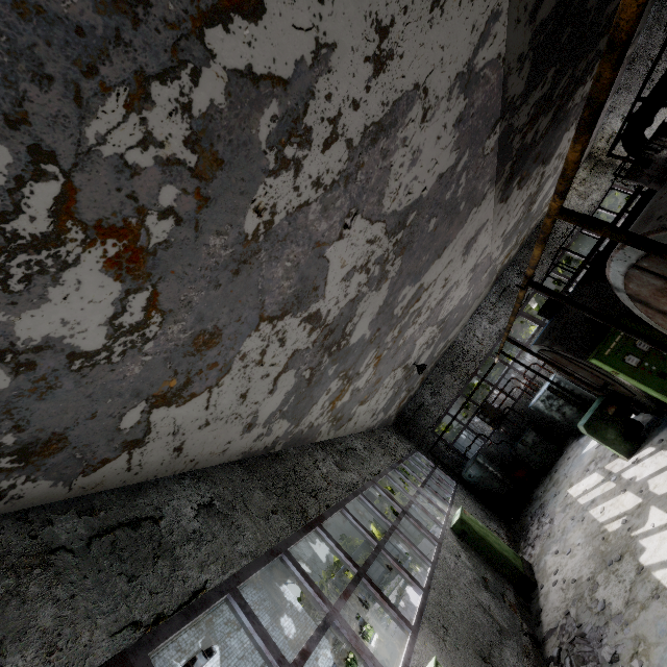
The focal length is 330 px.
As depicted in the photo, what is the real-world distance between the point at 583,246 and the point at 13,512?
43906mm

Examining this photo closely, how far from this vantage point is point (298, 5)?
113 inches

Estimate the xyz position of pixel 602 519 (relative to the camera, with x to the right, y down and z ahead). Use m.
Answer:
(7.01, 4.84, 8.67)

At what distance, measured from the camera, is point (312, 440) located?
973 centimetres

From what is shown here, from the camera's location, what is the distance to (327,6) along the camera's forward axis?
306 cm

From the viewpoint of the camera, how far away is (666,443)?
8391 mm

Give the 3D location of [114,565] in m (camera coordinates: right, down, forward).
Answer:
(-2.41, 2.55, 3.67)

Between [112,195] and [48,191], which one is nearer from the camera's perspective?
[48,191]

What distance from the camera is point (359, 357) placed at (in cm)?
883

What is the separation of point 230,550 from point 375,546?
12.6ft

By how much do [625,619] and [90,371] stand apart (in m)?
9.31

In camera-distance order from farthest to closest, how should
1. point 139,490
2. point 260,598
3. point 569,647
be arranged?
1. point 260,598
2. point 569,647
3. point 139,490

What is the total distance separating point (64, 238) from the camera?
2.54m

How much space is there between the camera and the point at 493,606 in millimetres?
7926

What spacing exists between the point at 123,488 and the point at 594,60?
15507mm

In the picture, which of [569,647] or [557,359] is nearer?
[569,647]

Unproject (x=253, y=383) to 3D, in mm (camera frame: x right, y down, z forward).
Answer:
(-1354, 841, 5664)

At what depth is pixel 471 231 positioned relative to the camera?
10062mm

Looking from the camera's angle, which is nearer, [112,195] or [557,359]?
[112,195]

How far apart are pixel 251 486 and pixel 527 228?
1732 cm

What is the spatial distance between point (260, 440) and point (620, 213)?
1153 centimetres

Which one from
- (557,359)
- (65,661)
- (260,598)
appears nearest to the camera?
(65,661)

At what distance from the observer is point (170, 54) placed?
2.41 meters
